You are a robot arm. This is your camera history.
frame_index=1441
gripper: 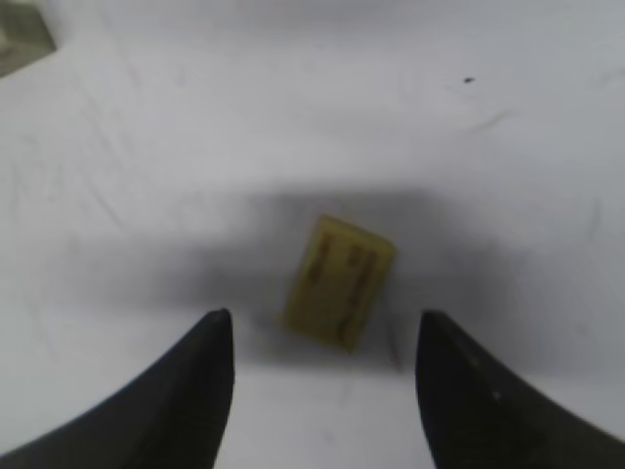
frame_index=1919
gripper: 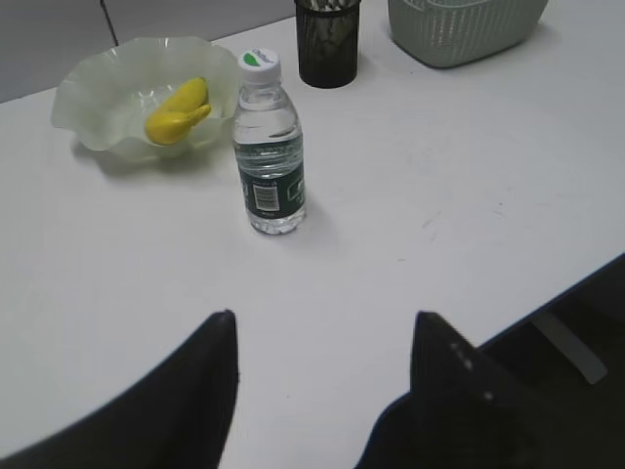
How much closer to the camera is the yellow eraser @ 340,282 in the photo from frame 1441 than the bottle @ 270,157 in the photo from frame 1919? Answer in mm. 254 mm
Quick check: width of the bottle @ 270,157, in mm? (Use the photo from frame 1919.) 57 mm
